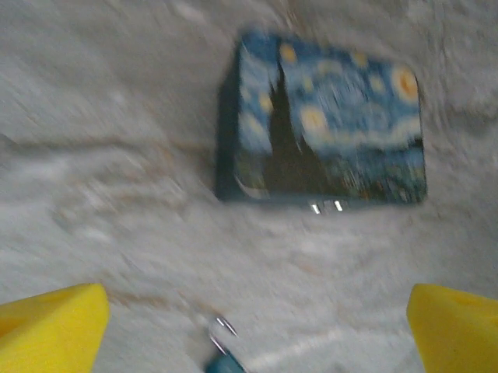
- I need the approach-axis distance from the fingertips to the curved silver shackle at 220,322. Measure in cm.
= 11.5
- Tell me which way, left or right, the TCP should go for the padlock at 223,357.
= left
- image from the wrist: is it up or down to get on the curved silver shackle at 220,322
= down
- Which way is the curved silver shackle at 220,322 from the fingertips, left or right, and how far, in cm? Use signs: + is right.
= -3.0
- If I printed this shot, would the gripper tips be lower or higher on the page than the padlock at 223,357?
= higher
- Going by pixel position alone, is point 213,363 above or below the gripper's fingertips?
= below
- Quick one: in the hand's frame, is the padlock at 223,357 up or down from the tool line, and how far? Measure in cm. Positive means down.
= 16.6
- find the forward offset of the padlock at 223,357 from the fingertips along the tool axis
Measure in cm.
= 9.8
